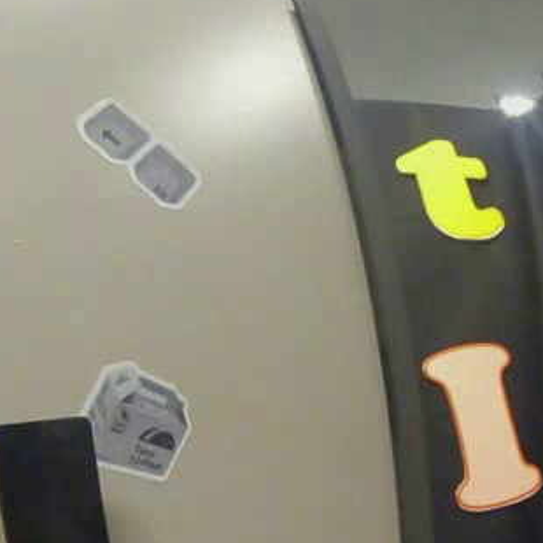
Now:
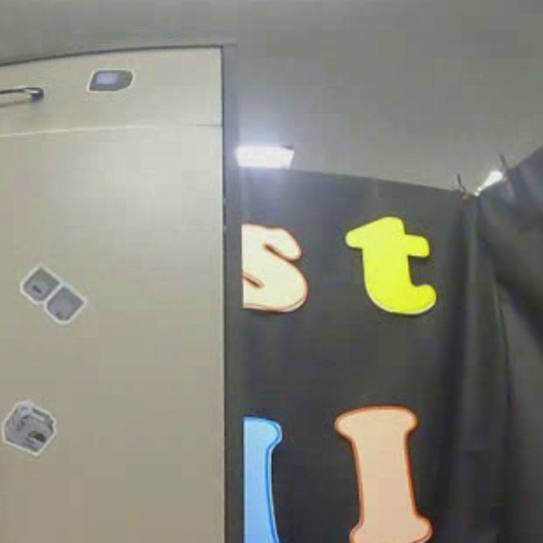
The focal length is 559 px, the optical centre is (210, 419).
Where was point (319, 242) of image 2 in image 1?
[370, 169]
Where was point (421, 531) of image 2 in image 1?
[531, 481]
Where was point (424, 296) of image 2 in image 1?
[492, 220]
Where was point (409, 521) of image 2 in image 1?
[517, 470]
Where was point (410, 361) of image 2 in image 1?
[490, 292]
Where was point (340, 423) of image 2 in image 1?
[429, 366]
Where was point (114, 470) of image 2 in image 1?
[254, 470]
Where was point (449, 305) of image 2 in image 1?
[517, 229]
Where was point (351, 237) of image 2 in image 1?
[401, 162]
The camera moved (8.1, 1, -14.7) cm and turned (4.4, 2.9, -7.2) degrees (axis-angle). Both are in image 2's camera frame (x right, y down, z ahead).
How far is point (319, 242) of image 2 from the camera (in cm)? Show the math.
In image 1: (370, 169)
Lens distortion: too large to triangulate
Estimated depth: about 116.5 cm
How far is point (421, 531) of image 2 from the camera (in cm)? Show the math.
In image 1: (531, 481)
Lens distortion: too large to triangulate
Estimated depth: about 105.2 cm
